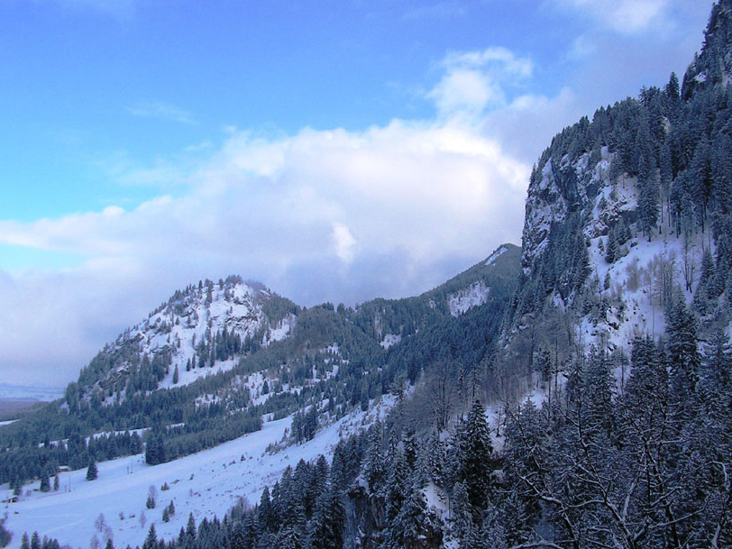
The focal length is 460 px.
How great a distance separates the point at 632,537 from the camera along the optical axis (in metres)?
6.26

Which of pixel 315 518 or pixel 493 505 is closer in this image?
pixel 493 505

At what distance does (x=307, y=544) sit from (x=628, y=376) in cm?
5070

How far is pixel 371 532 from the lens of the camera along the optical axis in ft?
199

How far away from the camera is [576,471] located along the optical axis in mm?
10984

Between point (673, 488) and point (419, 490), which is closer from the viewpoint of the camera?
point (673, 488)

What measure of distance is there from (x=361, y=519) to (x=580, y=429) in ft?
217

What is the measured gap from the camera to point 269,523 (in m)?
75.7

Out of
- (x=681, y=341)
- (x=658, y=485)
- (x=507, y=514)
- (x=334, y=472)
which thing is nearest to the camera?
(x=658, y=485)

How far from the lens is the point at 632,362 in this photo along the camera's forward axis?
6672 centimetres

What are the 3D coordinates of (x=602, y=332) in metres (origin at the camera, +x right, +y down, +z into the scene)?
(40.59, 9.95, 78.26)

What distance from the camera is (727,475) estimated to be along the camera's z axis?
6.99m

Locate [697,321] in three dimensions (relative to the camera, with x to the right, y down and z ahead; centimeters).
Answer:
(4914, 700, 6746)

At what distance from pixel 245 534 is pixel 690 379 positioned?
228 feet

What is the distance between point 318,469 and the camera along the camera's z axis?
7864 centimetres

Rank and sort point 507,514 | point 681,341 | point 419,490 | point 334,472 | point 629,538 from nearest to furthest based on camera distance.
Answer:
point 629,538, point 507,514, point 419,490, point 681,341, point 334,472

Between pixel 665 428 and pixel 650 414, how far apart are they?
4.08 ft

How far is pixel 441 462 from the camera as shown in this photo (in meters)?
59.8

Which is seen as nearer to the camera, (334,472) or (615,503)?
(615,503)

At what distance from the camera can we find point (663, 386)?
13.2 meters

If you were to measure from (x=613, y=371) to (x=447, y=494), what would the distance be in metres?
32.5

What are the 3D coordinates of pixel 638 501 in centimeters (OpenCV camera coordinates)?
(602, 501, 998)

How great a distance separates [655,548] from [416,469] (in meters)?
35.5
